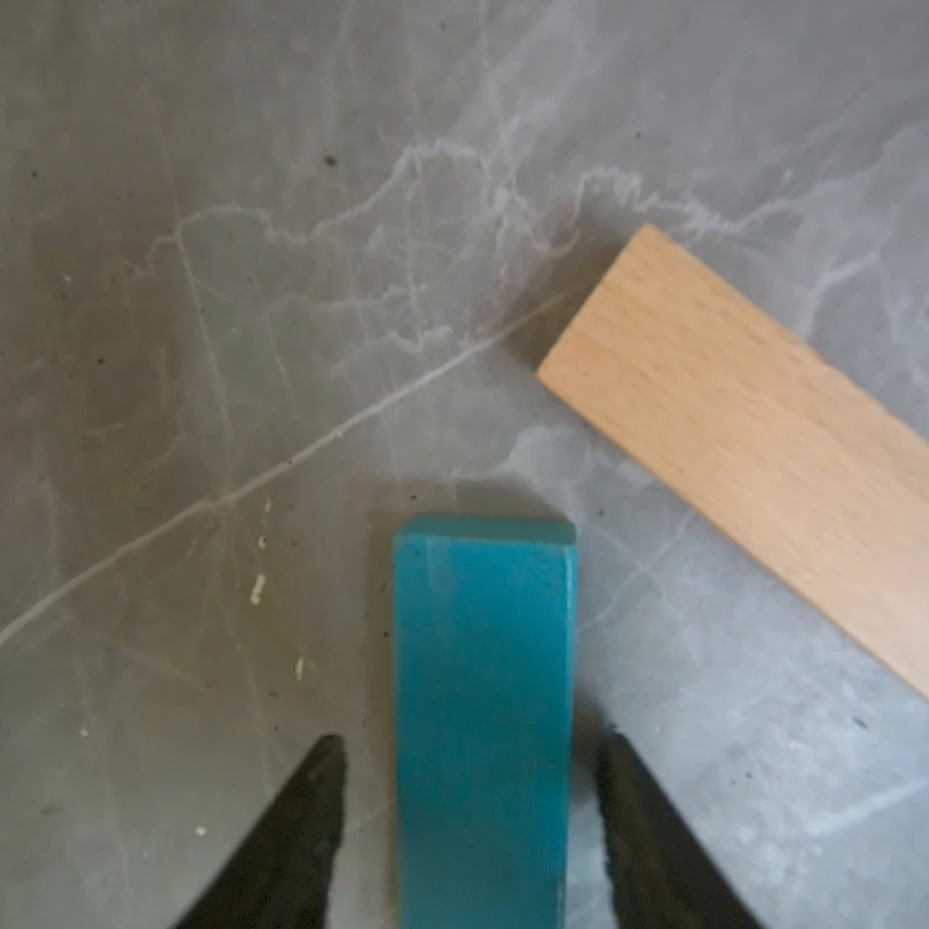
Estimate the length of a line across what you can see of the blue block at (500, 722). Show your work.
True size ≈ 2.9 cm
Opposite edges: (396, 722), (570, 722)
Apparent size = 570 − 396 = 174 px
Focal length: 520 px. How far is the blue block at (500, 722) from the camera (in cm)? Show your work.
Depth = focal length × true size / apparent size = 520 × 2.9 / 174 = 8.7 cm
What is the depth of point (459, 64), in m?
0.09
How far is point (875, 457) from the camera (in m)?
0.07
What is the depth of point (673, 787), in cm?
9.7
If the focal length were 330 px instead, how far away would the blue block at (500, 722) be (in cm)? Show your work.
Depth = focal length × true size / apparent size = 330 × 2.9 / 174 = 5.5 cm
